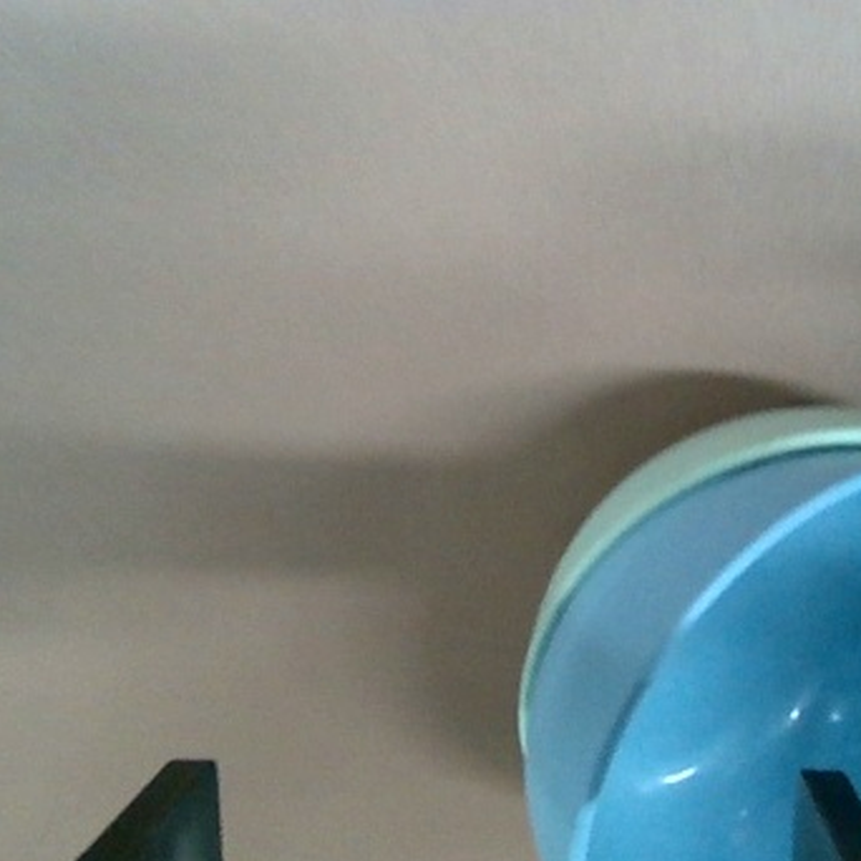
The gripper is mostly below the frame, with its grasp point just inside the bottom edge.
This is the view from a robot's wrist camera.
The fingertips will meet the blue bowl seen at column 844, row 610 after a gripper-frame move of 8.1 centimetres to the right, 1.4 centimetres up and 8.8 centimetres forward.
